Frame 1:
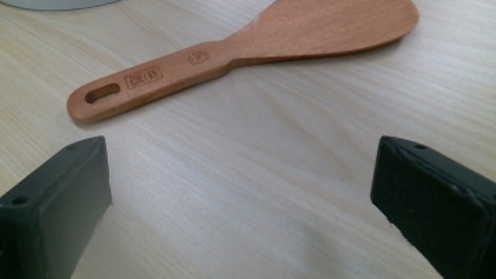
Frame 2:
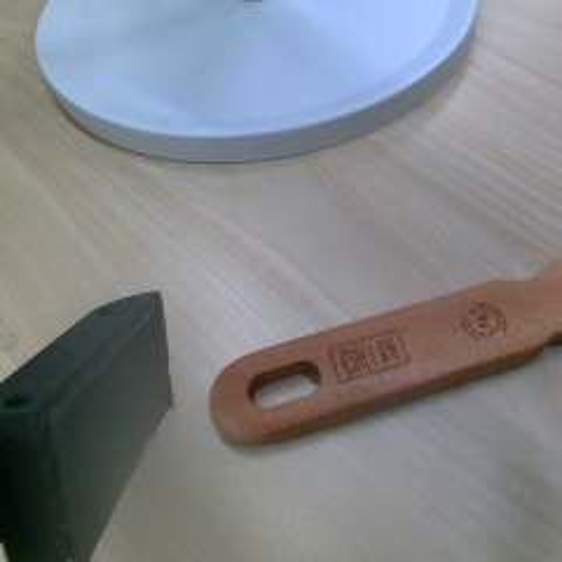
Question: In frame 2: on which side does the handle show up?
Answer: right

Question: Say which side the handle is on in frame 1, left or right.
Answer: left

